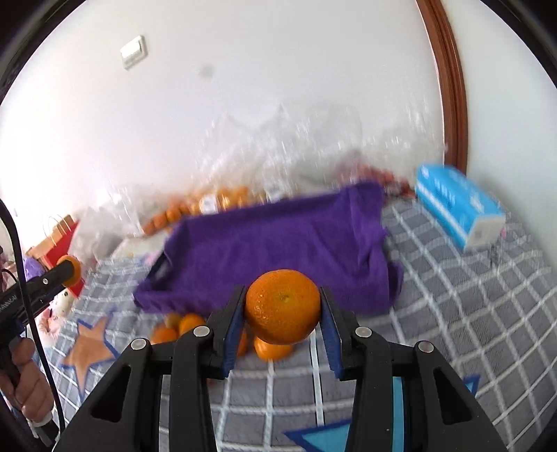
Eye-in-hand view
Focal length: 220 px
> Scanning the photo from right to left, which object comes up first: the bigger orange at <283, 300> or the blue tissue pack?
the blue tissue pack
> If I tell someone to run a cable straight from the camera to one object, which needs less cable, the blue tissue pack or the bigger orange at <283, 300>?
the bigger orange
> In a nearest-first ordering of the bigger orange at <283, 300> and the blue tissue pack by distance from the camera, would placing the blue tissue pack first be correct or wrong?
wrong
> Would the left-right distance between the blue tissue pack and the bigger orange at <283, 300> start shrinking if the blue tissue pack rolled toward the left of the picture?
yes
